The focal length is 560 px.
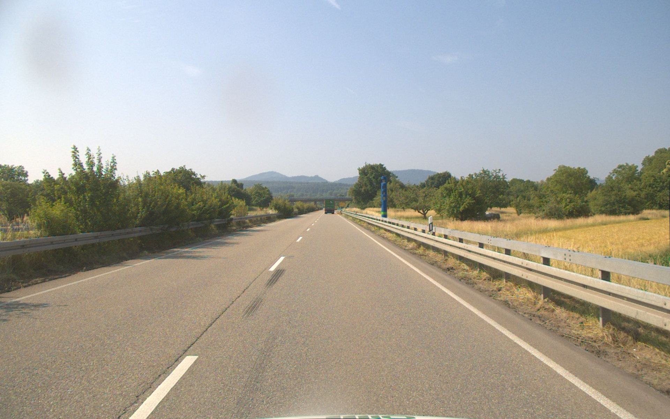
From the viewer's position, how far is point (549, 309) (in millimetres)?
9145

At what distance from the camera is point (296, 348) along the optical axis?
20.2 feet

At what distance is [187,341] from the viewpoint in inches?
252

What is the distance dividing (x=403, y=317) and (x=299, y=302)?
1.94m

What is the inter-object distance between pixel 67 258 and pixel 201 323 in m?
9.28

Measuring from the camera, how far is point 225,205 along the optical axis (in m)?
36.8

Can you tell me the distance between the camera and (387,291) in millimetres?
10471

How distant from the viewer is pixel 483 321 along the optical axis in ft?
25.4

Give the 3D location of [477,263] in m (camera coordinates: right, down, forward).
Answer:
(3.33, 1.32, 13.67)

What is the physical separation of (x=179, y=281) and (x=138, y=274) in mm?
1644

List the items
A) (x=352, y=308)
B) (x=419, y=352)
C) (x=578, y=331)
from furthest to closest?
(x=352, y=308) → (x=578, y=331) → (x=419, y=352)

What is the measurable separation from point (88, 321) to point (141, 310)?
2.90 feet

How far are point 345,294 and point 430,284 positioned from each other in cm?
227

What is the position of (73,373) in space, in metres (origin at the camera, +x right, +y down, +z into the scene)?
(-2.48, 1.48, 5.23)

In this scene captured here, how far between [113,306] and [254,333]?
2.99 metres

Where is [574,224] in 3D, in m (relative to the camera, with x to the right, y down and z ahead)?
(26.43, 1.99, 63.68)

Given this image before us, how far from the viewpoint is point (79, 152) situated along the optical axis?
17585mm

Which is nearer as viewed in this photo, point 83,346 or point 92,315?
point 83,346

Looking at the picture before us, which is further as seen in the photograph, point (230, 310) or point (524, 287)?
point (524, 287)

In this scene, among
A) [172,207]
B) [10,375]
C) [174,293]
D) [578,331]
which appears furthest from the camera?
[172,207]

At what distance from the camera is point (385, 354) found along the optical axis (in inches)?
235

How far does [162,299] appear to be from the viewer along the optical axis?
9.26 meters

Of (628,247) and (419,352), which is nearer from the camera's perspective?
(419,352)
